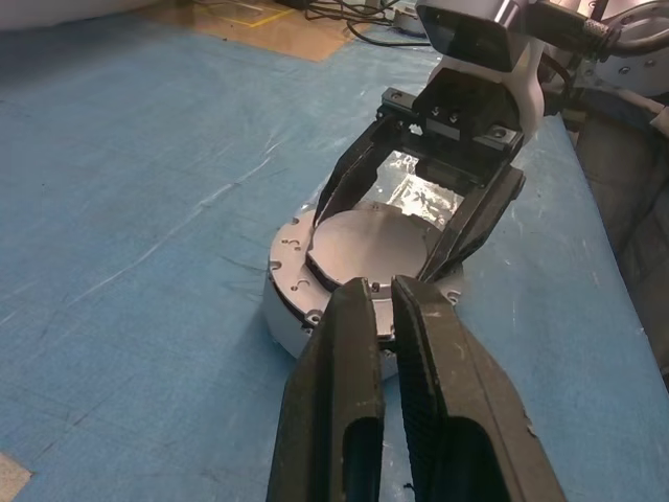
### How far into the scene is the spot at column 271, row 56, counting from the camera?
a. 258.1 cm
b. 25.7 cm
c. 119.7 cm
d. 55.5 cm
d.

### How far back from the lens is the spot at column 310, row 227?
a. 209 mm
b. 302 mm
a.

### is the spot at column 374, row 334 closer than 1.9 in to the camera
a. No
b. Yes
a.

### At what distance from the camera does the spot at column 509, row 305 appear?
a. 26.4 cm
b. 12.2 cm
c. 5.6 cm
a.

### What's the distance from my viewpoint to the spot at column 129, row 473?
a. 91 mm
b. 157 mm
b.

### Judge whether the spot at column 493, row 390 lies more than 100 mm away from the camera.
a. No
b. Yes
a.

